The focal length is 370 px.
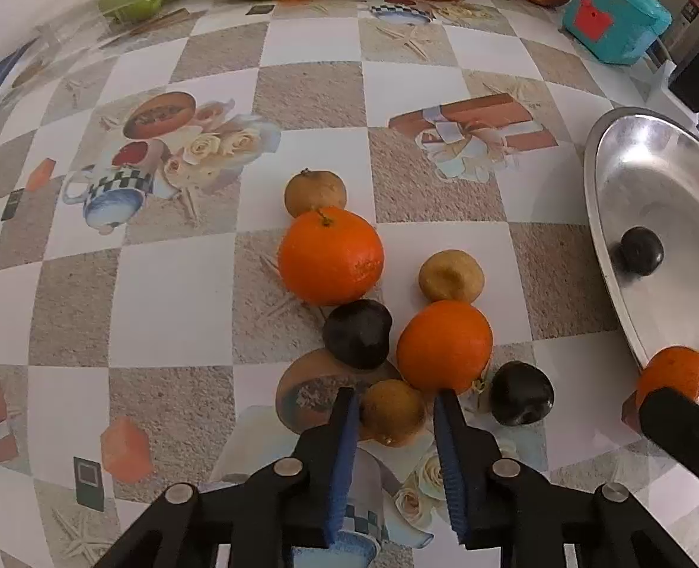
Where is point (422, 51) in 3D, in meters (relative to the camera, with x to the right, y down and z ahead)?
(0.046, -0.164, 0.214)

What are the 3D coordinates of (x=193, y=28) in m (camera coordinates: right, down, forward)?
(-0.136, -0.211, 0.227)

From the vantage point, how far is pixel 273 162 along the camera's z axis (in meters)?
0.179

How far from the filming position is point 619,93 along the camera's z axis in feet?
0.728

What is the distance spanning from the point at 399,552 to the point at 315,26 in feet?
1.055

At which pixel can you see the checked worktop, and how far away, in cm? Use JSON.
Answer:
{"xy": [172, 293], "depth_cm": 15.6}

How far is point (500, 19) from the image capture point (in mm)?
242

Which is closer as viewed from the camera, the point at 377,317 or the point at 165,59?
the point at 377,317

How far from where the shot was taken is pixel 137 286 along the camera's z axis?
157 millimetres

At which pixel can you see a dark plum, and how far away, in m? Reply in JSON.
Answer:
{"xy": [357, 332], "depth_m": 0.134}

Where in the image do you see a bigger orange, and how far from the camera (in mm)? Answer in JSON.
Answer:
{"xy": [329, 255], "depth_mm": 127}

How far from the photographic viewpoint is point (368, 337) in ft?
0.438

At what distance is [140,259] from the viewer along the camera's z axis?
162mm

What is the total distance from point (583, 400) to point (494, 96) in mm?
191

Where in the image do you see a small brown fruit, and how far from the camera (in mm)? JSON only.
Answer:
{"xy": [391, 412], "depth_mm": 122}

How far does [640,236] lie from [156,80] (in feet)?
1.067

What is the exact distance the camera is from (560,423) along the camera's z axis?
13.7cm

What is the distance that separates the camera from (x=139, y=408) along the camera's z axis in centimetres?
13.8

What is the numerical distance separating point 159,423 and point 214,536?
90 millimetres

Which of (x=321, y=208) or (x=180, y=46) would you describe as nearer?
(x=321, y=208)

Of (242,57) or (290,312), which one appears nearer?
(290,312)
